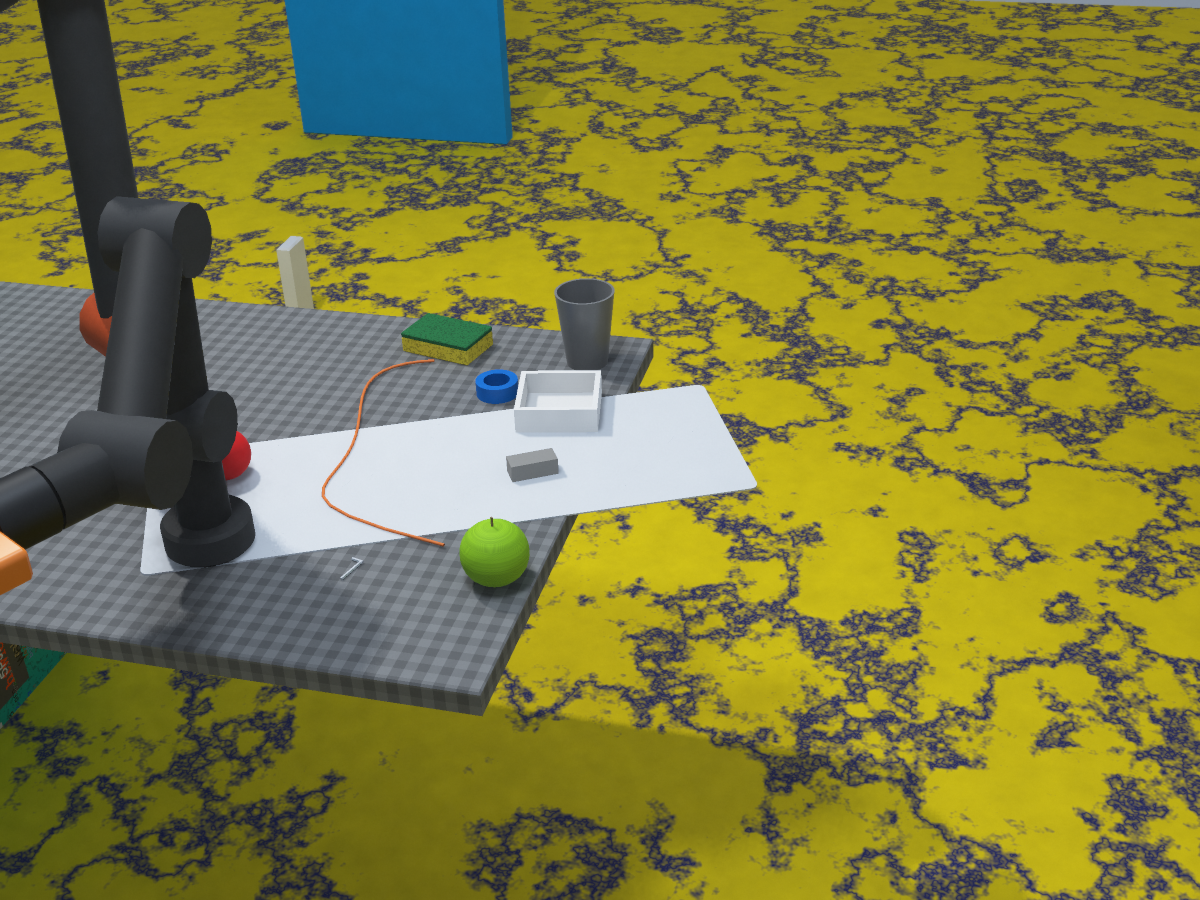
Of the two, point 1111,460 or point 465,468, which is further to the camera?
point 1111,460

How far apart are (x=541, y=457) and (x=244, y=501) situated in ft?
1.05

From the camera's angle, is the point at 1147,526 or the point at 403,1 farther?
the point at 403,1

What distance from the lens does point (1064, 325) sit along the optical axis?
3266 mm

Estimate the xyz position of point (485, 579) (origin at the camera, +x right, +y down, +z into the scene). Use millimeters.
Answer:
(-110, 125, 1414)

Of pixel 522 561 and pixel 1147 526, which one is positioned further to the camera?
pixel 1147 526

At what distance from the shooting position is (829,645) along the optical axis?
7.714ft

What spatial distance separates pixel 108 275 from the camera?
1535mm

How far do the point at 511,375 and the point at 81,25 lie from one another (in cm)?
62.1

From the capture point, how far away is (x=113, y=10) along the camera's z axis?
5.85m

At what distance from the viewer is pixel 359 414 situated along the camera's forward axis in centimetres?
173.1

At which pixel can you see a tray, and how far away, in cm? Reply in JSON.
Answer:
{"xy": [558, 401], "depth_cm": 174.2}

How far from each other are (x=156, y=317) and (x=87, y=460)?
18.1 cm

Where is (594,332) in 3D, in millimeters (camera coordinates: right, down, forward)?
(-7, -143, 1779)

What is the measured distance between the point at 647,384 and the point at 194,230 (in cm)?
181.7

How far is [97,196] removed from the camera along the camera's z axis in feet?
4.89

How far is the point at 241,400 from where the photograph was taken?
70.07 inches

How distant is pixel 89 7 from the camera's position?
1.41 m

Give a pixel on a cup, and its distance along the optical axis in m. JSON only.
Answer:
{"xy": [585, 321], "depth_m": 1.767}
